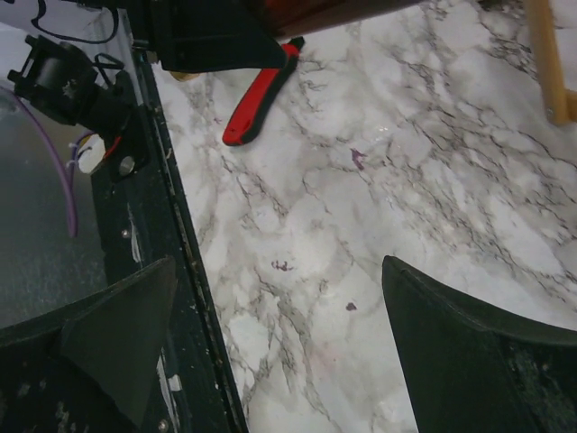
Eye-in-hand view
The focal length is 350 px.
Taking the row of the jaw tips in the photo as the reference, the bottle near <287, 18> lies above it.
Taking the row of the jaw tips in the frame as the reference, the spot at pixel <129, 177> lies above it.
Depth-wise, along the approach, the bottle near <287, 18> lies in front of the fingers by 0.17m.
